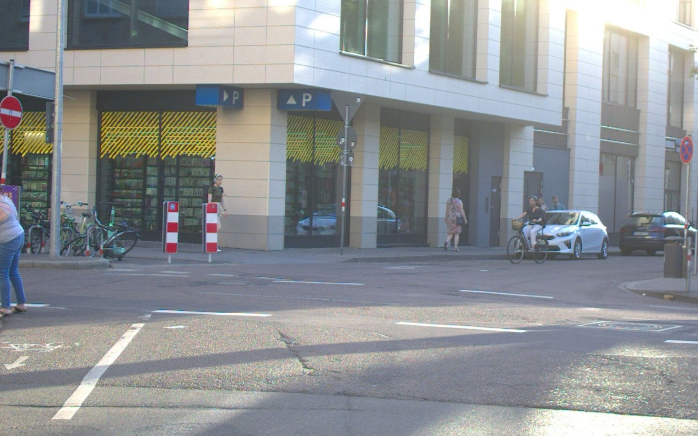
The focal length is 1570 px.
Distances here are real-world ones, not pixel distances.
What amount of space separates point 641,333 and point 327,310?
3.81 metres

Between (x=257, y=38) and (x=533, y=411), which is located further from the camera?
(x=257, y=38)

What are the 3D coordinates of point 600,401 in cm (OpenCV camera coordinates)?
(191, 138, 1194)

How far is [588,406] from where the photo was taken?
457 inches

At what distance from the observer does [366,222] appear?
136 feet

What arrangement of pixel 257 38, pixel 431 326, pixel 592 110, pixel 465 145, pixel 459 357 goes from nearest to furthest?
pixel 459 357, pixel 431 326, pixel 257 38, pixel 465 145, pixel 592 110

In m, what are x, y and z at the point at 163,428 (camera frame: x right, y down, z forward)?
(-1.19, 1.35, 10.10)

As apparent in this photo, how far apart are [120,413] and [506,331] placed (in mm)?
6985

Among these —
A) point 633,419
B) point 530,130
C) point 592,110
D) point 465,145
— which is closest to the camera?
point 633,419

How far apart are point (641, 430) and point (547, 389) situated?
1.68m

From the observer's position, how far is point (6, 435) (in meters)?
9.89

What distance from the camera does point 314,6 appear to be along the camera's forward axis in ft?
115

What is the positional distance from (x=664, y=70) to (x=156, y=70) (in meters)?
30.7

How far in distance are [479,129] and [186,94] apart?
12.3 metres

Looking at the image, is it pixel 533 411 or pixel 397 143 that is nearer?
pixel 533 411

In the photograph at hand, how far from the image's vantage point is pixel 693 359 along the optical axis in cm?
1468

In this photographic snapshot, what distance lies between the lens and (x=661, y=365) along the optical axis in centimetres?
1420

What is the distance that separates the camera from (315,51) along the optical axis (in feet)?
116

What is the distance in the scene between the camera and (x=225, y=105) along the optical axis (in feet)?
119

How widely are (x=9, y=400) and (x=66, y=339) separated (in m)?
4.18

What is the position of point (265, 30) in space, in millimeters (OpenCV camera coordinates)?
(-1888, -4211, 35506)

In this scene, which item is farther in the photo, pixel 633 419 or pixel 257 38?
pixel 257 38

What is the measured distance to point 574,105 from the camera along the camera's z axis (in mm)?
49921
